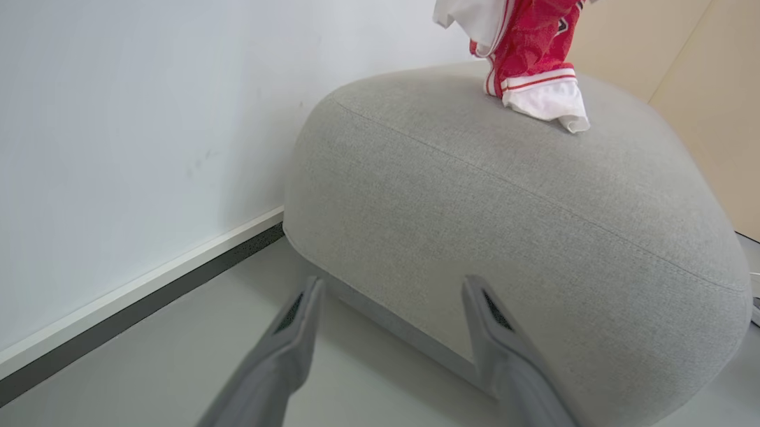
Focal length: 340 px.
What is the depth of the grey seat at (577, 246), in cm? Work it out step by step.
Physical size ≈ 51.8 cm
Edges: (297, 140), (750, 312)
Size in pixels = sqrt((750 - 297)^2 + (312 - 140)^2) = 485 px
Depth = focal length * physical size / size in pixels = 340 * 51.8 / 485 = 36.3 cm
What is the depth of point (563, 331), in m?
0.347
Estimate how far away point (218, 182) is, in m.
0.493
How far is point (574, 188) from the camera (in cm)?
33.8
